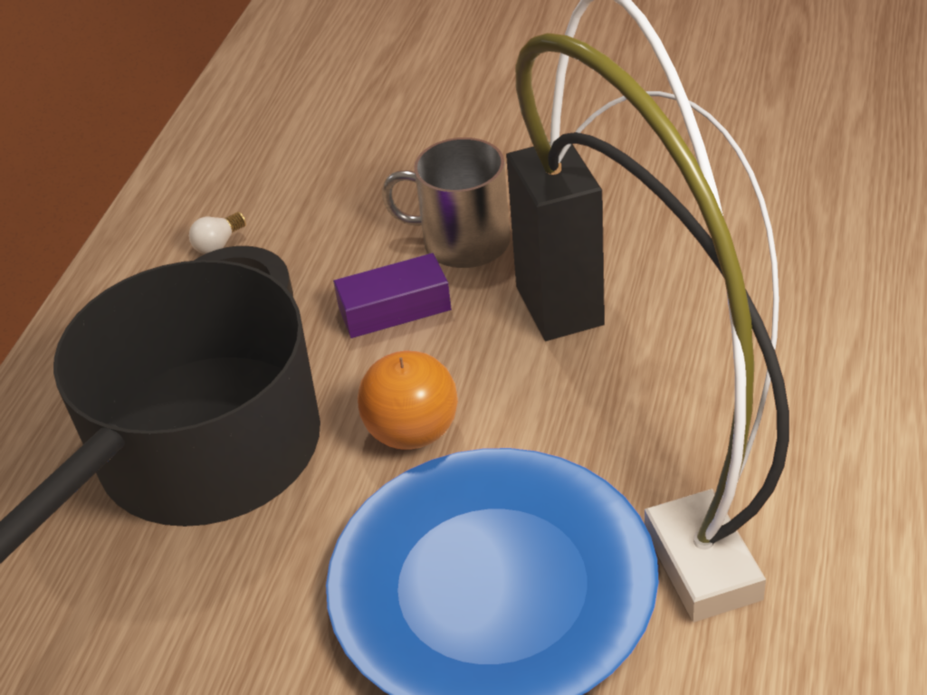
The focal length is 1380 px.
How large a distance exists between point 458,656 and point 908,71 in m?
0.862

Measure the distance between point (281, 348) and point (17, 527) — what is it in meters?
0.320

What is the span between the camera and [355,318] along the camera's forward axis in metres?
1.244

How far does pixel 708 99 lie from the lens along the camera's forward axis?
1483mm

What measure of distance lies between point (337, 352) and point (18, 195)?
173.1 cm

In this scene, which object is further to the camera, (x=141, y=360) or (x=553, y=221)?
(x=141, y=360)

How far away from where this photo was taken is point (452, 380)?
3.731 feet

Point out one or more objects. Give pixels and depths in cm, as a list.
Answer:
- mug [458, 214]: 127.3 cm
- block [392, 295]: 124.4 cm

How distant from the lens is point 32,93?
9.949 ft

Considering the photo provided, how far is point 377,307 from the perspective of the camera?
4.081 ft

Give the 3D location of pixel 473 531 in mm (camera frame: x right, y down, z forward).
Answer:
(8, 145, 1084)

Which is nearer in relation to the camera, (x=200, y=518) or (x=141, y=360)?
(x=200, y=518)

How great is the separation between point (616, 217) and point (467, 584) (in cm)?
45.7

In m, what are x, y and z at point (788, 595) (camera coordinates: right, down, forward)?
(0.241, 0.184, 1.021)

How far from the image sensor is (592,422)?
116.2cm

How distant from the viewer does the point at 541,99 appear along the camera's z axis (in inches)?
59.42

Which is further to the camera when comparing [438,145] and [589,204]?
[438,145]

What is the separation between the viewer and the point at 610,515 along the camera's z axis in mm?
1071
